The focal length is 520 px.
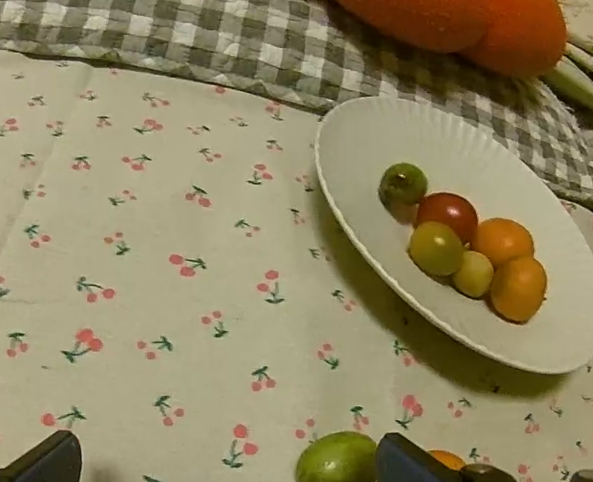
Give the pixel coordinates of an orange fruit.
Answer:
[445, 459]

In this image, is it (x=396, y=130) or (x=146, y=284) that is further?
(x=396, y=130)

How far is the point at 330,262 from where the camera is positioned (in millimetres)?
268

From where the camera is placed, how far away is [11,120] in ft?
0.878

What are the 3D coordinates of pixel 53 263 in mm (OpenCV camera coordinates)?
(-109, 8, 216)

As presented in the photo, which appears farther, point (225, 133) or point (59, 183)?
point (225, 133)

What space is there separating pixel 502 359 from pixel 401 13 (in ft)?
0.817

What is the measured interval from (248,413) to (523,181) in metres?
0.271

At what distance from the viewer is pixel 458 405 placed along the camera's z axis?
0.243m

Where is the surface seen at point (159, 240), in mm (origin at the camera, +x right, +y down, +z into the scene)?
(-66, -1, 247)

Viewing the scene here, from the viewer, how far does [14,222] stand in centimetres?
22.2

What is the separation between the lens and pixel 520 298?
0.264 meters

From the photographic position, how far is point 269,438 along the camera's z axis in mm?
198

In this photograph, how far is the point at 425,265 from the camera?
27.9 cm

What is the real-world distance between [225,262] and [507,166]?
0.764 feet

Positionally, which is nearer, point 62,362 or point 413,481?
point 413,481

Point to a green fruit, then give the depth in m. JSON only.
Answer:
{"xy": [337, 467], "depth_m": 0.176}

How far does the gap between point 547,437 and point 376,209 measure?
16.2 centimetres

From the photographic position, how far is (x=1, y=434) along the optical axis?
15.8 centimetres
